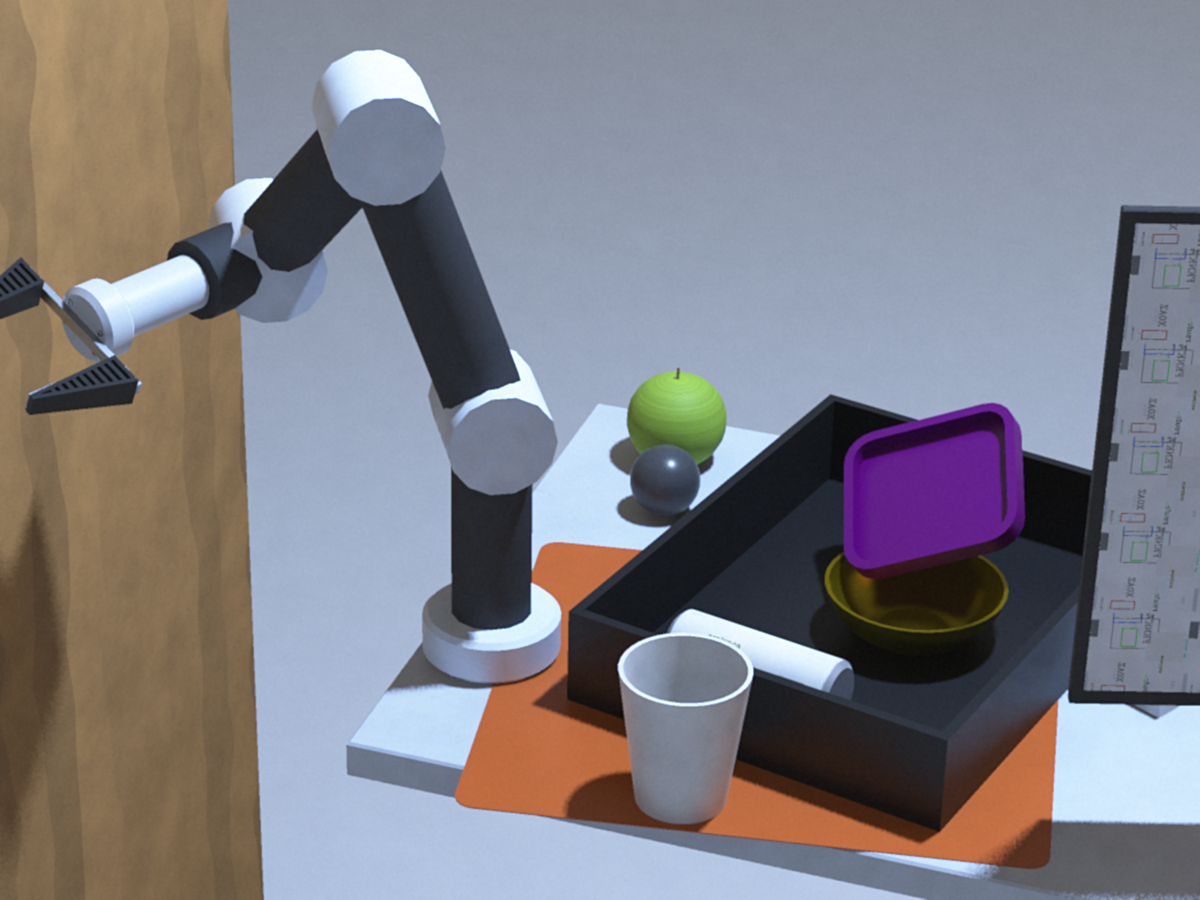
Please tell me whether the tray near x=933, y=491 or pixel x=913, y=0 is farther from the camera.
pixel x=913, y=0
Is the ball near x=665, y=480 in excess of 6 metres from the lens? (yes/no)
no
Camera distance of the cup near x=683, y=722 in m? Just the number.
2.08
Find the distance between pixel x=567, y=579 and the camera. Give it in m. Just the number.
2.41
